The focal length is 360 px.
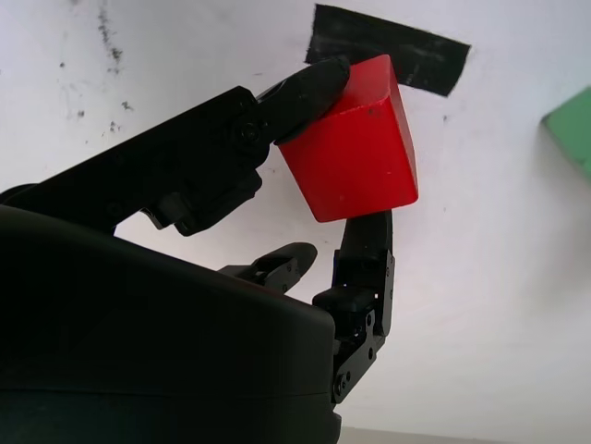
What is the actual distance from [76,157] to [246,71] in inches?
5.21

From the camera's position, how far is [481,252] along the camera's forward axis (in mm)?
303

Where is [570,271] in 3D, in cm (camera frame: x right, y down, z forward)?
(23.6, 4.3, 31.8)

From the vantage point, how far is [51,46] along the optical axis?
0.192 meters

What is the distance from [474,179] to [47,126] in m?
0.282

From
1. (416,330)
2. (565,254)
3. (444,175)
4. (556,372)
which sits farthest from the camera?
(556,372)

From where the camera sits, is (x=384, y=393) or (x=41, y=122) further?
(x=384, y=393)

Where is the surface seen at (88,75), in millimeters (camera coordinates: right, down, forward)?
(-121, -83, 203)

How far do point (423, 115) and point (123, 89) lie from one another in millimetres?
177

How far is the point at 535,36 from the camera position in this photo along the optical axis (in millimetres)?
188

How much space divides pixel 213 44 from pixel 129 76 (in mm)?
53

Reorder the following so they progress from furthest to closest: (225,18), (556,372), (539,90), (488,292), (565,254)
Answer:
(556,372), (488,292), (565,254), (539,90), (225,18)

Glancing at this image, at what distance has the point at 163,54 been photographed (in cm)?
19.5

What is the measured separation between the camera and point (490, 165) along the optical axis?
0.243 m

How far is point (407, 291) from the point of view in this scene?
0.342 meters

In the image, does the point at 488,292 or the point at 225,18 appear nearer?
the point at 225,18

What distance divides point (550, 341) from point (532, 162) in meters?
0.261

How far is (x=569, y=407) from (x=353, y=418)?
0.312 meters

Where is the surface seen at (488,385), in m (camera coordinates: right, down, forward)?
(0.245, 0.214, 0.475)

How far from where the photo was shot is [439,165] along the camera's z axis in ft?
0.801

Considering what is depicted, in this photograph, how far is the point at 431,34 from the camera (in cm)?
18.8

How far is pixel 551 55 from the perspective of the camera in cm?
19.5

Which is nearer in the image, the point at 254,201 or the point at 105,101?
the point at 105,101
